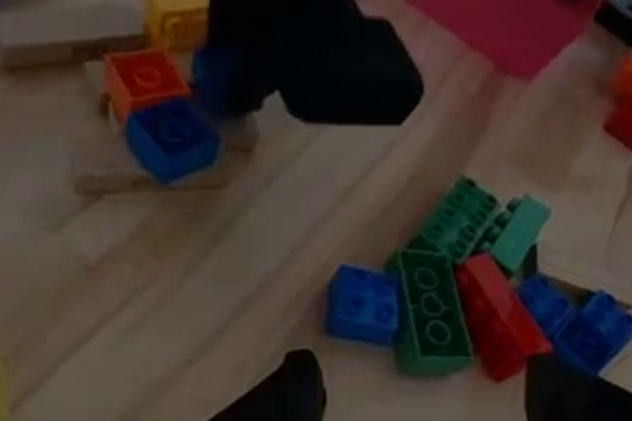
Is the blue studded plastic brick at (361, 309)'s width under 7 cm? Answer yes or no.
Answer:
Yes.
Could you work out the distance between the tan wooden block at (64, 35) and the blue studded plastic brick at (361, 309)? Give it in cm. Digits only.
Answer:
21.9
